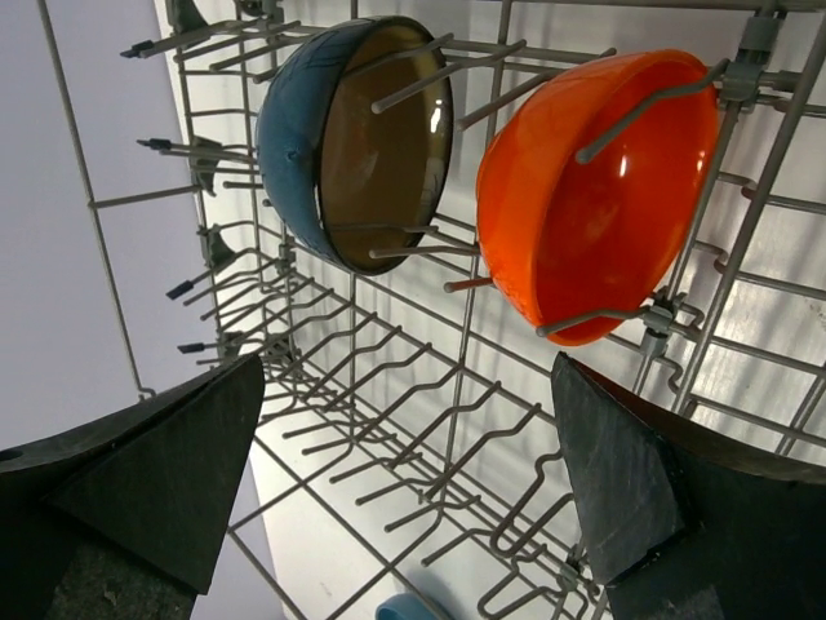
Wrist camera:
Query: Robot, how far are your fingertips from the orange-red bowl seen at (594, 194)? (in inches) A rough figure will do. Return JSON.
Result: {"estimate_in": 5}
Query: Tell me the along-axis distance from the gripper's tips to the teal-and-brown bowl seen at (360, 142). (in inches) A rough figure will do. Return JSON.
Result: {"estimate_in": 6}
Query: hand lined up w/ the teal-and-brown bowl seen at (360, 142) to within 1 inch? Return JSON.
Result: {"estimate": false}
